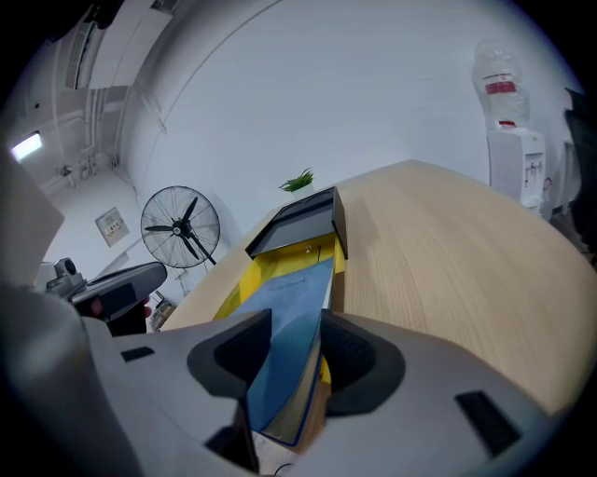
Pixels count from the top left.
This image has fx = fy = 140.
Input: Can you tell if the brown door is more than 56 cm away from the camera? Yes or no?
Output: I can't answer that: there isn't a brown door in the photo.
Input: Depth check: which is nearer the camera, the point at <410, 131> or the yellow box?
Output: The yellow box
